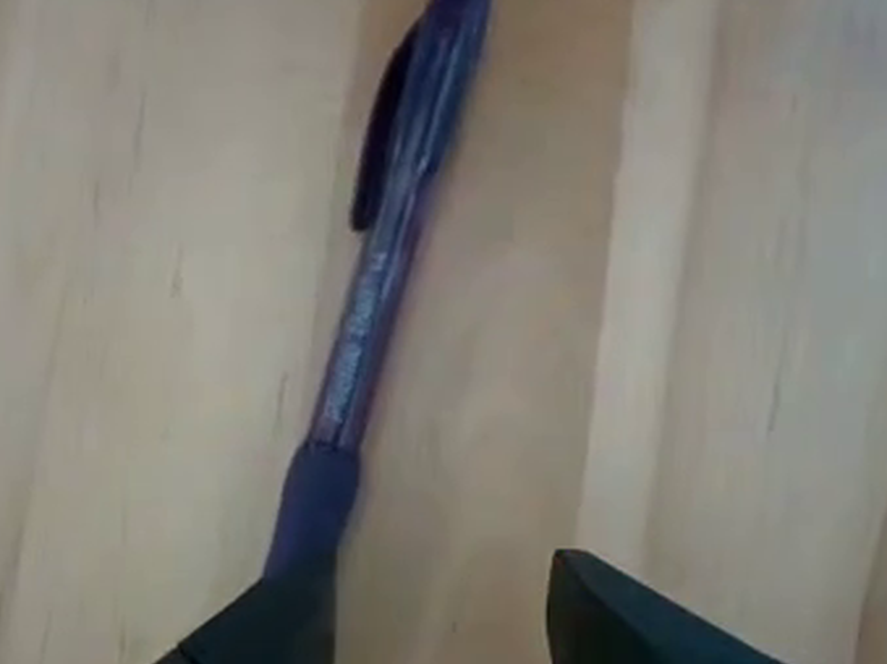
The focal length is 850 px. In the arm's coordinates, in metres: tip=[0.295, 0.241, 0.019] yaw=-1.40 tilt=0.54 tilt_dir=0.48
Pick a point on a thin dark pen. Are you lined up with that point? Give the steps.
Thin dark pen: pixel (375, 307)
Spot straight below the gripper: (459, 588)
Offset right in the image ≈ -0.011 m
Offset up in the image ≈ 0.042 m
Image right, in the arm's axes = (cos(yaw), sin(yaw)) = (cos(-1.40), sin(-1.40)) = (0.170, -0.985)
Image up, in the arm's axes = (-sin(yaw), cos(yaw)) = (0.985, 0.170)
Move = offset right × image right + offset up × image up = -0.011 × (0.170, -0.985) + 0.042 × (0.985, 0.170) = (0.040, 0.018) m
Target = tip + move = (0.295, 0.241) + (0.040, 0.018) = (0.335, 0.259) m
Distance to move = √(0.040² + 0.018²) = 0.044 m
Lined up (within 0.02 m)? 0.044 ≥ 0.02, so no
